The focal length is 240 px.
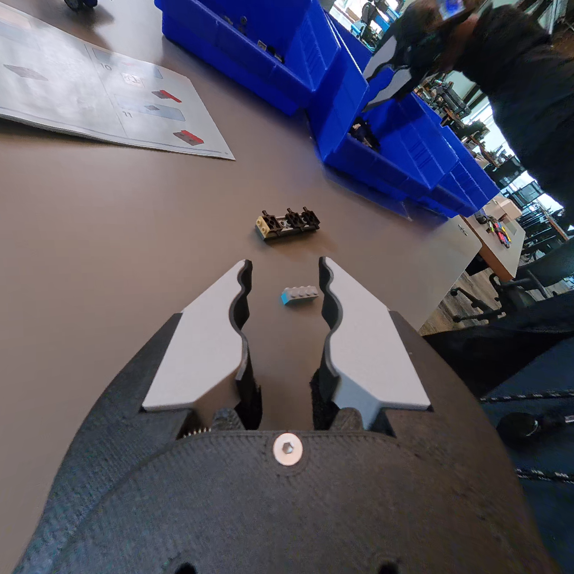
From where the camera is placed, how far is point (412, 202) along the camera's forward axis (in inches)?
19.81

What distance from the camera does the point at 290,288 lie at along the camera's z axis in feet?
0.641

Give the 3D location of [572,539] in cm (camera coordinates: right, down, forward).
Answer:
(18.2, 16.0, 15.3)

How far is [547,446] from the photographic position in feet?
0.609

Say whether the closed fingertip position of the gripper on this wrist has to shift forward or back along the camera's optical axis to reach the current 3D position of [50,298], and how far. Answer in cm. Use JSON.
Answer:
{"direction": "back", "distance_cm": 3.3}

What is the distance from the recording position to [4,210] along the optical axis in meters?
0.126

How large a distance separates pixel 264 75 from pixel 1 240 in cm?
34.9

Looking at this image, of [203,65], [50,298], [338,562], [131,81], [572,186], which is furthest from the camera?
[572,186]

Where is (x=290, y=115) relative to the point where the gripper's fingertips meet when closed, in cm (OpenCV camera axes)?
(0.5, -25.3, 22.5)

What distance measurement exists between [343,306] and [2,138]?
219 mm

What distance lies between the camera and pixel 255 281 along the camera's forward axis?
191 millimetres

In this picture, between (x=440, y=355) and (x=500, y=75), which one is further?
(x=500, y=75)

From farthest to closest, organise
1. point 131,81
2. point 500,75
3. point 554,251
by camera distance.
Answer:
point 554,251 > point 500,75 > point 131,81

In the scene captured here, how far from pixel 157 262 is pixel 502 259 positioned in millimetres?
1036

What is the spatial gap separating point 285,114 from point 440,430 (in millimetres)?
444

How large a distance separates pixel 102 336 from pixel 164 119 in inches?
8.23

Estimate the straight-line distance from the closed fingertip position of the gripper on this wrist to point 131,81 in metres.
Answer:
0.239

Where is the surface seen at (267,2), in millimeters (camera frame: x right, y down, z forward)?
(-36, -527, 447)

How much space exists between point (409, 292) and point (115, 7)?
1.574 feet

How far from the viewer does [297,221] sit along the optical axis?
0.774ft

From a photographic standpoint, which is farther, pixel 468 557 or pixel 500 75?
pixel 500 75

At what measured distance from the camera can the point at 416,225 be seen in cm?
44.8

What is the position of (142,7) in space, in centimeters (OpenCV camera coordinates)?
(-18.1, -34.9, 30.1)

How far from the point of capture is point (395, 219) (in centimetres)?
40.7

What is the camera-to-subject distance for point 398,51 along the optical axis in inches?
15.89

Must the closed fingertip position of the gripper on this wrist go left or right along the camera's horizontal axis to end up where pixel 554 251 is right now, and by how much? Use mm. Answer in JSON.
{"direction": "right", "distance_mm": 2041}

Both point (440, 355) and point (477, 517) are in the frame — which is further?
point (440, 355)
